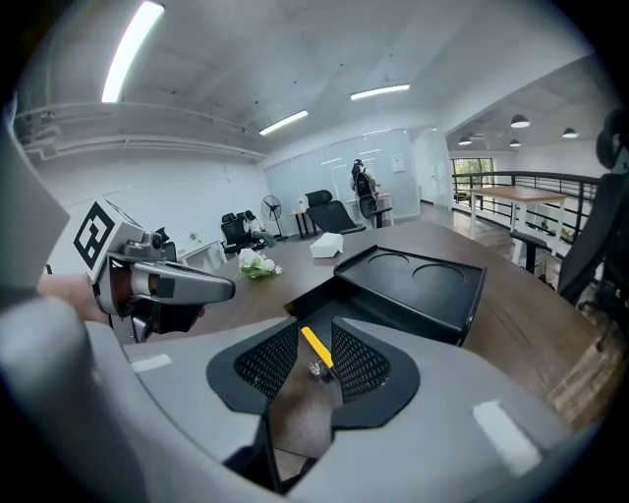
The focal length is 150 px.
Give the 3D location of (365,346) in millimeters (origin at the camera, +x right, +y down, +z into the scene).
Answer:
(25, 53, 67)

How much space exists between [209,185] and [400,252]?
401.5 centimetres

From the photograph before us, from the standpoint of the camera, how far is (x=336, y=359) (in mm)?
92

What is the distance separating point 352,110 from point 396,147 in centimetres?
152.3

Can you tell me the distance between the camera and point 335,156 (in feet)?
11.780

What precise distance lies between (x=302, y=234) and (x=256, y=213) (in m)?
1.632

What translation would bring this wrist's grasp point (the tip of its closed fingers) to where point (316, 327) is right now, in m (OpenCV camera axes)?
(0.007, 0.096, 0.145)

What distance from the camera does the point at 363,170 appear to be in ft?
8.335

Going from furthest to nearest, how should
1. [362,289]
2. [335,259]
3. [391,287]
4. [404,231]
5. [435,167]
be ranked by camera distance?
[435,167]
[404,231]
[335,259]
[362,289]
[391,287]

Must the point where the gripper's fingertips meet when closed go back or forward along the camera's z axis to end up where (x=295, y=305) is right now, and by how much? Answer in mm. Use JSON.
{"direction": "forward", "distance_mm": 159}

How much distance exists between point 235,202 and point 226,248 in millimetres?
1293

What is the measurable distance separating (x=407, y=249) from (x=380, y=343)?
0.474 meters

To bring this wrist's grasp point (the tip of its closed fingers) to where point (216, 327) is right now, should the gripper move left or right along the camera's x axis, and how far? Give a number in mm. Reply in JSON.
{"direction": "left", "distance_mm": 242}

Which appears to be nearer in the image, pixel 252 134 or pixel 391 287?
pixel 391 287

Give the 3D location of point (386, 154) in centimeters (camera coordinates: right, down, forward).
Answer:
(179.3, -236.5, 324.3)

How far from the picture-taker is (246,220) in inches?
138.64

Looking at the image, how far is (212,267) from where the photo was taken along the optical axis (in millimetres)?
2828

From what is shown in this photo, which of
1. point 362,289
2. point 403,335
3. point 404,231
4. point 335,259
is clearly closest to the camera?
point 403,335

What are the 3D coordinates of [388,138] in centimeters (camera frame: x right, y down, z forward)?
(183.9, -279.0, 307.5)

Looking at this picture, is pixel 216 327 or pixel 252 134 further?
pixel 252 134

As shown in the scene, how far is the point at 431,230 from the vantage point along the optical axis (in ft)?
1.768

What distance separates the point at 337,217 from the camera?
5.092 feet

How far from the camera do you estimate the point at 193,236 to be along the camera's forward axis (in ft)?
8.122

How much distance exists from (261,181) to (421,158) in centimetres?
508.8

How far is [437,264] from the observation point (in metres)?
0.220

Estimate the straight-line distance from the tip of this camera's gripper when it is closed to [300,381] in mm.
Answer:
149

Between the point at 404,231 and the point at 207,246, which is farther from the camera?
the point at 207,246
